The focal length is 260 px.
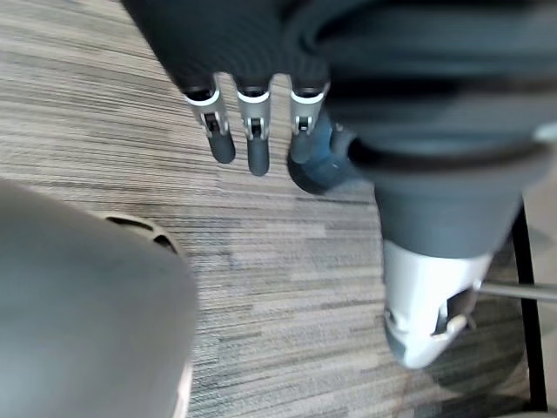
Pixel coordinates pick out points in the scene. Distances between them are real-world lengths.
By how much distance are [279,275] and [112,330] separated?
501 millimetres

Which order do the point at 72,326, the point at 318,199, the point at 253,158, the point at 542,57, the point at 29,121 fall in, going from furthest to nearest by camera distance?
the point at 318,199 → the point at 29,121 → the point at 253,158 → the point at 72,326 → the point at 542,57

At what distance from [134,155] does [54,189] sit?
0.482 ft

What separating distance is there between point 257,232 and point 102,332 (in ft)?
1.59

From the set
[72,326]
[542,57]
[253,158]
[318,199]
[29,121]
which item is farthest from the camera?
[318,199]

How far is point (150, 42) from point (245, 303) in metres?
0.56

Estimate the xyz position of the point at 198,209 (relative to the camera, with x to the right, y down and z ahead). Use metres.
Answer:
(-0.189, -0.017, 0.565)

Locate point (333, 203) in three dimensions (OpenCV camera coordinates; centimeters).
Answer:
(12.7, -3.7, 70.7)

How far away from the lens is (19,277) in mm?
103

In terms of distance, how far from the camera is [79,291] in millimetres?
120

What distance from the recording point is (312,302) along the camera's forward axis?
646 mm

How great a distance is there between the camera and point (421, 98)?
0.06m

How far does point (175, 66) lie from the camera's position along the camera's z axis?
75 millimetres

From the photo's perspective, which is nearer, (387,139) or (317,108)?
(387,139)

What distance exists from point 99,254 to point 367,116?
0.14 meters

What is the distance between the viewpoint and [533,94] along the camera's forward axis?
71 mm

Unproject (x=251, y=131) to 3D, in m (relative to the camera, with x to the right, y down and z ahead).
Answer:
(-0.019, -0.046, 0.141)

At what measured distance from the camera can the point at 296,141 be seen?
157 mm

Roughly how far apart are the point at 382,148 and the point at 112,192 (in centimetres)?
56.4

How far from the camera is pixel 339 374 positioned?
65.2cm

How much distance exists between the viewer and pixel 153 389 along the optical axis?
0.504 ft

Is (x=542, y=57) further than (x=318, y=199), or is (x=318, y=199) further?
(x=318, y=199)

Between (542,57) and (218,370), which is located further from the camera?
(218,370)
